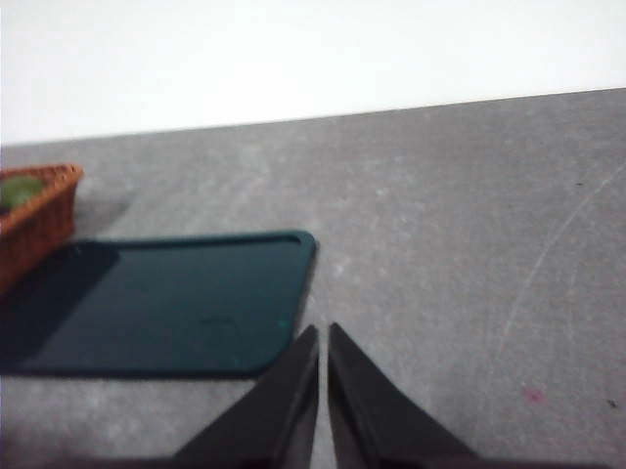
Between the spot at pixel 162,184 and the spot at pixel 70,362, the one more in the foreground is the spot at pixel 70,362.
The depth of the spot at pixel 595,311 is 11 inches.
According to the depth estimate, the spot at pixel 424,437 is 3 inches from the camera.
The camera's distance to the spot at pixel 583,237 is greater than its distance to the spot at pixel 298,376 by 10 inches.
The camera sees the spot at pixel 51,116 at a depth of 31 inches.
